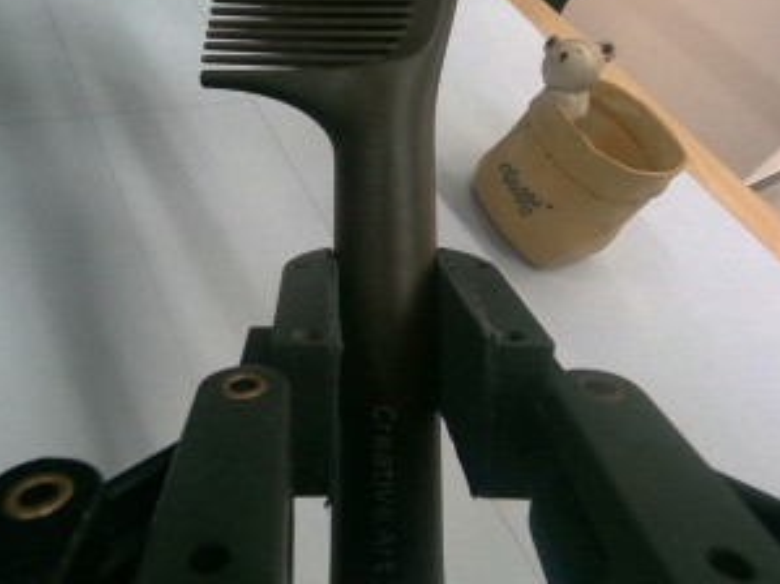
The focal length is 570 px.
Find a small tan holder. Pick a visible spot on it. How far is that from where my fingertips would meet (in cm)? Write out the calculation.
Where the fingertips would meet: at (377, 303), depth: about 11.2 cm
Small tan holder: at (570, 173), depth: about 27.1 cm
Forward = object depth - fingertip depth = 27.1 - 11.2 = 15.9 cm
Right of the fingertips: about 10.5 cm
Down from the fingertips: about -5.3 cm
Total distance = sqrt(forward^2 + right^2 + down^2) = sqrt(15.9^2 + 10.5^2 + (-5.3)^2) = 19.8 cm
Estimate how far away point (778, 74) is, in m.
1.41
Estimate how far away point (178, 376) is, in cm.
22.4
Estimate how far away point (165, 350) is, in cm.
22.8
